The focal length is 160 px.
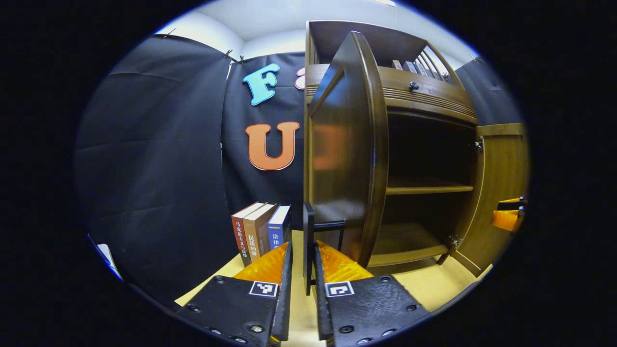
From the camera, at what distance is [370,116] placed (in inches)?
3.81

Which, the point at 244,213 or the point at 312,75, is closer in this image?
the point at 312,75

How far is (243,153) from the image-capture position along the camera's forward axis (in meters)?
0.88

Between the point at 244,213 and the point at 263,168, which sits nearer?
the point at 244,213

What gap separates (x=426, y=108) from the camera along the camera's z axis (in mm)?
282

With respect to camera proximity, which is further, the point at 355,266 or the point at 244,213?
the point at 244,213

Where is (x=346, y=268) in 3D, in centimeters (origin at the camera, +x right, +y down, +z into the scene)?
(2.6, 7.2, 8.4)

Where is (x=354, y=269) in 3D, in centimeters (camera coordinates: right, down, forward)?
(3.1, 7.2, 8.2)

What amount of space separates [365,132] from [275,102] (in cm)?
90.1

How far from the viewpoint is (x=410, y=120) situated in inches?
13.91

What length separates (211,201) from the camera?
734 millimetres

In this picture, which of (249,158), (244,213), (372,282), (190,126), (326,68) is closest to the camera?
(372,282)

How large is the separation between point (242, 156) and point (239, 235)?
0.61 metres

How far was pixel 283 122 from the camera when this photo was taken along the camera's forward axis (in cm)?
85.5

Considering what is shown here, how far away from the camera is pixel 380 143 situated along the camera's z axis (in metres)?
0.10

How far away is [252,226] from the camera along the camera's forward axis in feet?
1.30

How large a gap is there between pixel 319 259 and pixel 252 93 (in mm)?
1057

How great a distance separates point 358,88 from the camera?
10.7 centimetres

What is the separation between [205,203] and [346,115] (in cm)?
84.8

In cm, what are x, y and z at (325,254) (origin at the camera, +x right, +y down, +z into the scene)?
(1.4, 7.4, 10.9)

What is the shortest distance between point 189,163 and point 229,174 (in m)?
0.32

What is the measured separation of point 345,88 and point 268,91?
90.4 cm

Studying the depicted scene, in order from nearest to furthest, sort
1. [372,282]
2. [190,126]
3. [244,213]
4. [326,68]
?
[372,282]
[326,68]
[244,213]
[190,126]
